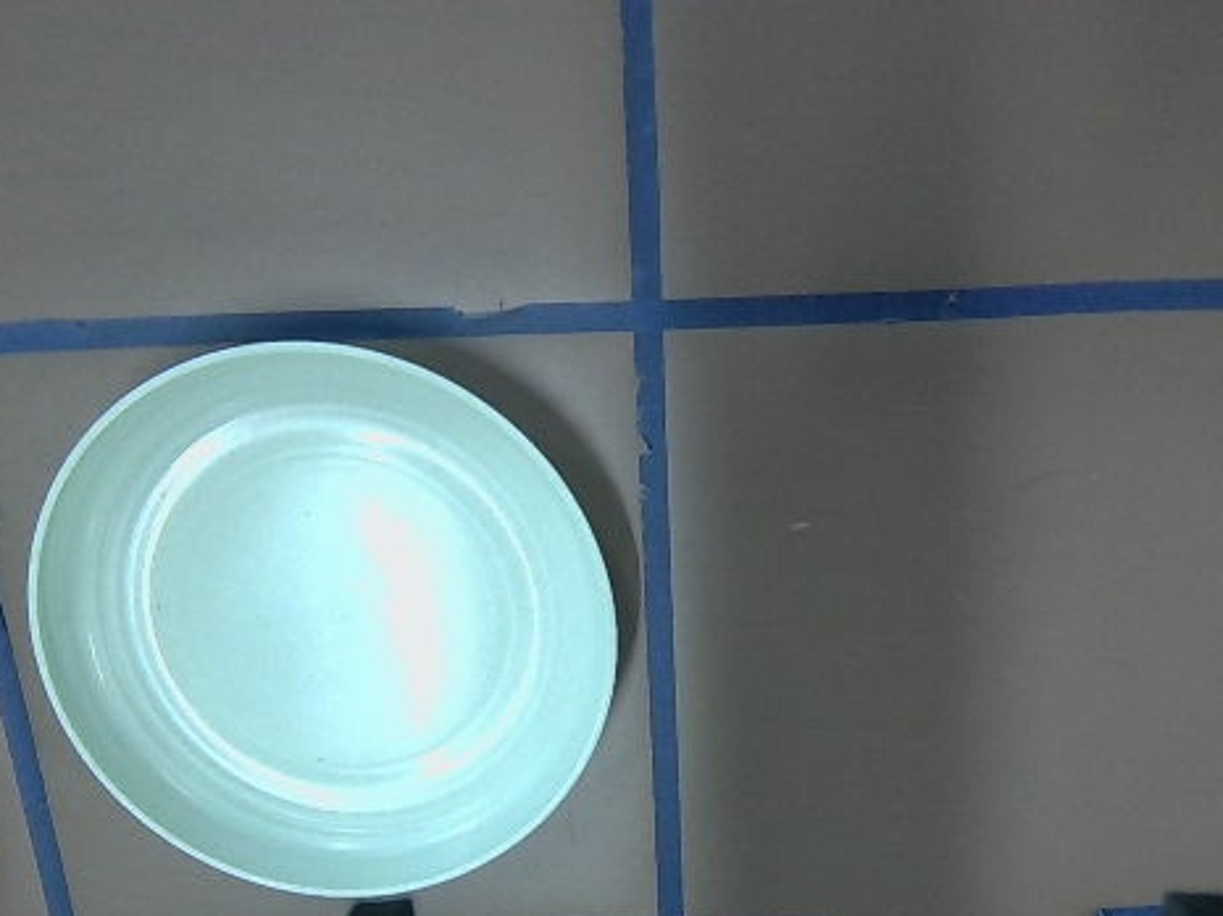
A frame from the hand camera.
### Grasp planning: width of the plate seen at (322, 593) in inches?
7.7 inches.

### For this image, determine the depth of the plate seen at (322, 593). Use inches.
16.9 inches.

